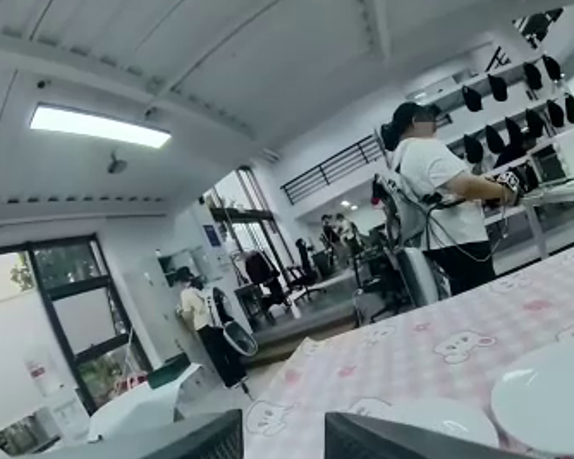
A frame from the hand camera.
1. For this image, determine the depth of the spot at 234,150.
3.73 metres
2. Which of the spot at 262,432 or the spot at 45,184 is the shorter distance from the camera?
the spot at 262,432
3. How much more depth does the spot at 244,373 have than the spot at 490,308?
2.34 metres
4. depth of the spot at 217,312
2.54 metres
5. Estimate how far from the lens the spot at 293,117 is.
3.51 metres
